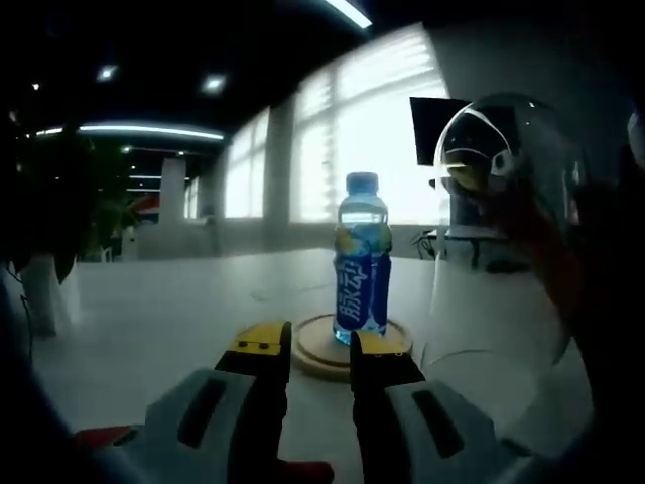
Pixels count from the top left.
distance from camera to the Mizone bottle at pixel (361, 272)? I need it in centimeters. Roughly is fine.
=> 23
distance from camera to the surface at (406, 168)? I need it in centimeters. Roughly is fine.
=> 148
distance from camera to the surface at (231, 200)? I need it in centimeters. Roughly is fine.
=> 379
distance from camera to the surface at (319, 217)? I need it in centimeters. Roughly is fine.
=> 212
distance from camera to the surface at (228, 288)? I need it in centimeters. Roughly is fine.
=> 49
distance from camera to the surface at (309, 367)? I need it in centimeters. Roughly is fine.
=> 21
